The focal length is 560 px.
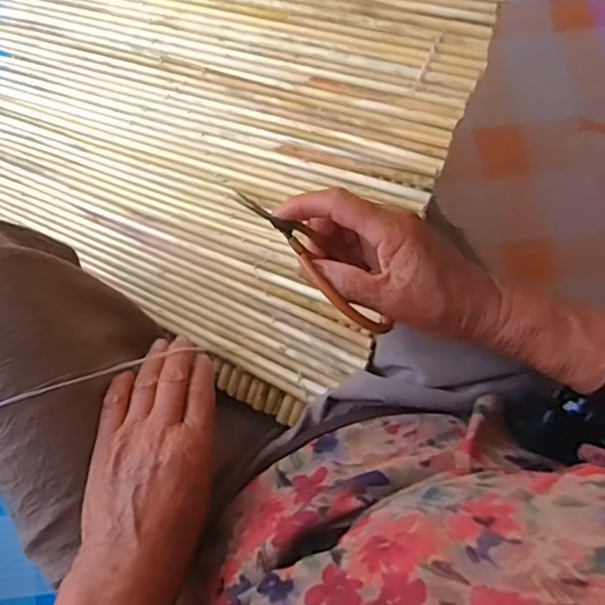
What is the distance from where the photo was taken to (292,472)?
37.1cm

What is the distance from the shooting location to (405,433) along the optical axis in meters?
0.381

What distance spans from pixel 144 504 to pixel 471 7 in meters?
0.365

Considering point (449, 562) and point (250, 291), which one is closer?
point (449, 562)

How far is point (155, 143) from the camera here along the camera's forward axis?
45.8 centimetres

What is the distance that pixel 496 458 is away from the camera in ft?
1.200

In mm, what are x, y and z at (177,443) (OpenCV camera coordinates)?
(-77, 80, 346)

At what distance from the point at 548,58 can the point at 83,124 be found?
0.668 m

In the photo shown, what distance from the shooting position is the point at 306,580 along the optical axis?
0.294 metres

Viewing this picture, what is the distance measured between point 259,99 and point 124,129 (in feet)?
0.442

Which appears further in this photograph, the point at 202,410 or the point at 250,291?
the point at 250,291

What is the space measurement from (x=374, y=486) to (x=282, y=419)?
0.409 feet

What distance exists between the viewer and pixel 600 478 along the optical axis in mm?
284

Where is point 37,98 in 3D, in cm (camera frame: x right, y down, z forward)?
(-26.1, -19.9, 49.4)

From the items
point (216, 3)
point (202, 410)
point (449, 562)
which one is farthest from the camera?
point (216, 3)

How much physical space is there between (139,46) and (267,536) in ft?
1.241

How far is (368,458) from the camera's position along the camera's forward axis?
14.47 inches

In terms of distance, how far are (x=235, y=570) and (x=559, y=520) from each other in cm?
17.4

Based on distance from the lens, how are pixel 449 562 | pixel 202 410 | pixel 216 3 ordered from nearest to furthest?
pixel 449 562, pixel 202 410, pixel 216 3

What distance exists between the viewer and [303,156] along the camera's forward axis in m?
0.415

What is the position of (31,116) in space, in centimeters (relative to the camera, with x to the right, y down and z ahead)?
(-26.9, -18.3, 50.0)

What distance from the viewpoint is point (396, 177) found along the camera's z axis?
40.0 cm

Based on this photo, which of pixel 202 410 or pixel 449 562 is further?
pixel 202 410
